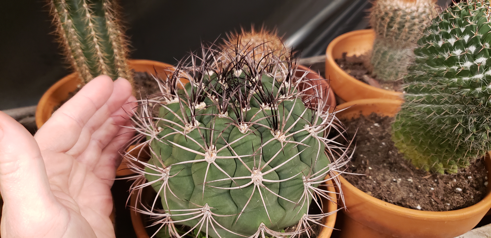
width (the terracotta pot located at column 72, row 85): 15.5 cm.
